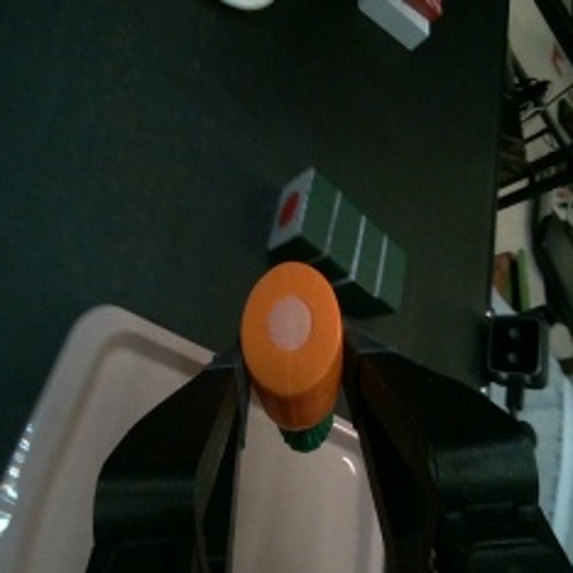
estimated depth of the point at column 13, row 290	18.6 cm
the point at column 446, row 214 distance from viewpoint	39.4 cm
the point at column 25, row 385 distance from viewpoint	18.4 cm
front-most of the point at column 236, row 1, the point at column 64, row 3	The point at column 64, row 3
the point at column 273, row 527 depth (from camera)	24.1 cm
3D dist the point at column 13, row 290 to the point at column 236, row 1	19.9 cm
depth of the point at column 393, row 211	34.7 cm
